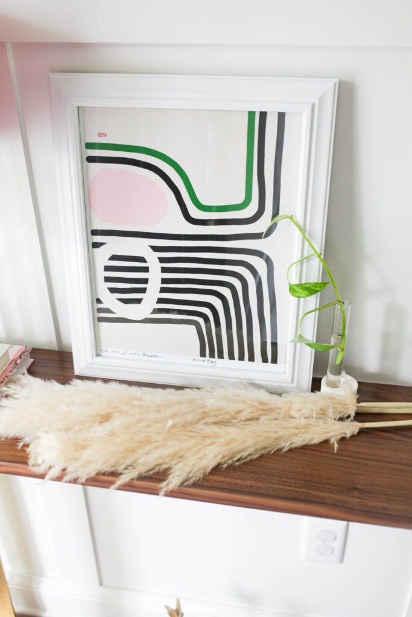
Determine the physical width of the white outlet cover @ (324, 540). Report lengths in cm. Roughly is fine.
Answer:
7 cm
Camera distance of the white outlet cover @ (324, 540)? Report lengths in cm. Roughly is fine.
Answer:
119 cm
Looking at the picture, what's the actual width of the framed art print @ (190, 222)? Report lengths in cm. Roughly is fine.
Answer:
37 cm
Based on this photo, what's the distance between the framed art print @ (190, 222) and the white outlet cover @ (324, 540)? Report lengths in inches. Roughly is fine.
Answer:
21 in
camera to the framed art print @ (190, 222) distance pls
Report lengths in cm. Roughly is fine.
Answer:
108 cm
